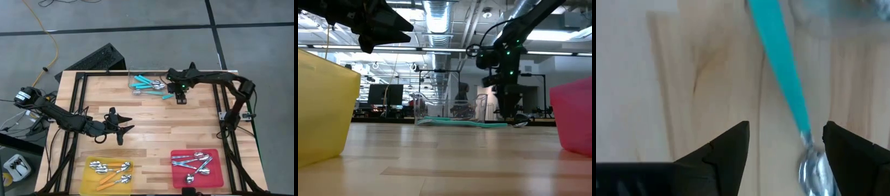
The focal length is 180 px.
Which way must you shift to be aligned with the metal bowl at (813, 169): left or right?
right
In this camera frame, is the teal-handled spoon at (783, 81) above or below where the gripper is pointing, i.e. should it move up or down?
up
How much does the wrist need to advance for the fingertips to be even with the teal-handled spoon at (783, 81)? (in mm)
41
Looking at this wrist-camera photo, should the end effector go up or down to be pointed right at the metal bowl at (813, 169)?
down
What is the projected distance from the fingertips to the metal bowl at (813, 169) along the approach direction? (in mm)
26
